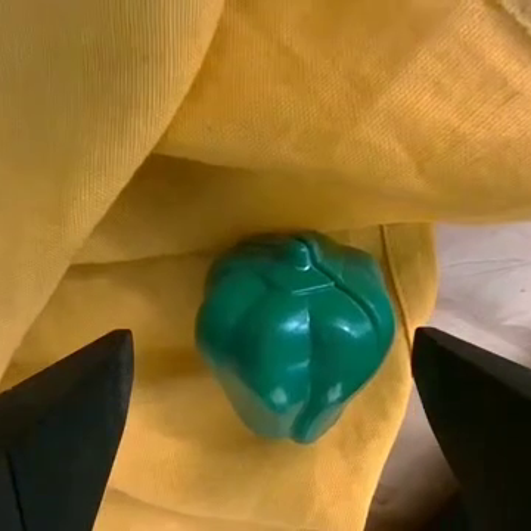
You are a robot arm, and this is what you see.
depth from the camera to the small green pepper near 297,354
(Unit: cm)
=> 10.6 centimeters.
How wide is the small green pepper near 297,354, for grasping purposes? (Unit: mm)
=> 45 millimeters.
